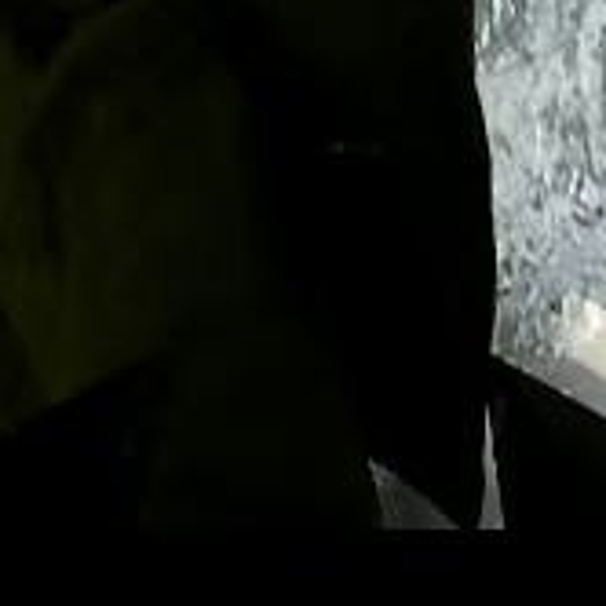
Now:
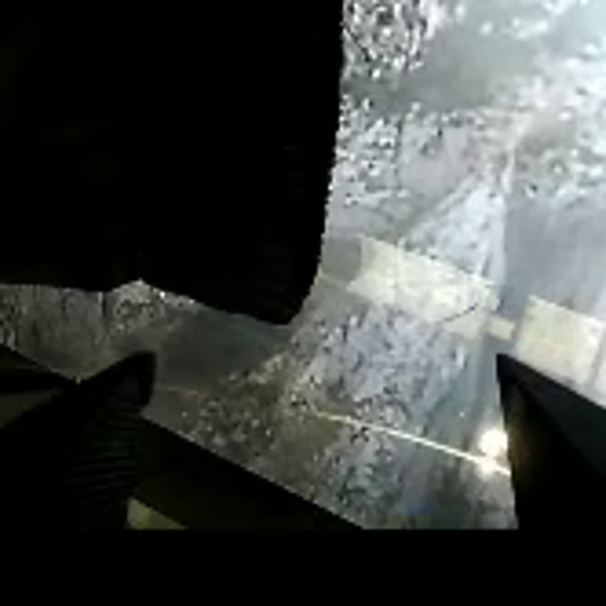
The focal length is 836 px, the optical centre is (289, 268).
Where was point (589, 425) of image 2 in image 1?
on the gripper
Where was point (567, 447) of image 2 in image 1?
on the gripper
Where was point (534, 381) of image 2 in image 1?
on the gripper
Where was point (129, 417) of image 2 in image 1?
on the gripper
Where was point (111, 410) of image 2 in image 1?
on the gripper
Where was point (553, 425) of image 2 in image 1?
on the gripper
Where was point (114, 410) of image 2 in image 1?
on the gripper
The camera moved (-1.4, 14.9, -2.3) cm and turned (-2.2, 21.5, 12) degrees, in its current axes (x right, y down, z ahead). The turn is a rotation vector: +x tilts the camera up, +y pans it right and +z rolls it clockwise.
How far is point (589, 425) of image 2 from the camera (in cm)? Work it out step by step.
Same point in image 1: it moves with the camera, so can't triangulate
Estimated depth ≈ 13.1 cm
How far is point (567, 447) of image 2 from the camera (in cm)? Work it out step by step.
Same point in image 1: it moves with the camera, so can't triangulate
Estimated depth ≈ 13.0 cm
